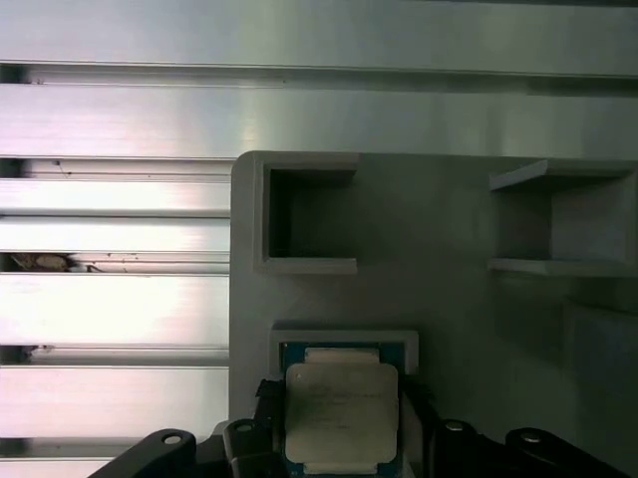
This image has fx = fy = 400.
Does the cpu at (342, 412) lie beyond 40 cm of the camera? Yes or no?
no
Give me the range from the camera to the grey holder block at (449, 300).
16.4 cm
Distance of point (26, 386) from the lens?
16.6 cm
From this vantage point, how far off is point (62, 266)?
16.8 cm
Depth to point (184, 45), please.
16.5 cm
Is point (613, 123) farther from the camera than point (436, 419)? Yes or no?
yes
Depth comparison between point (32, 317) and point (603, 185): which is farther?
point (32, 317)
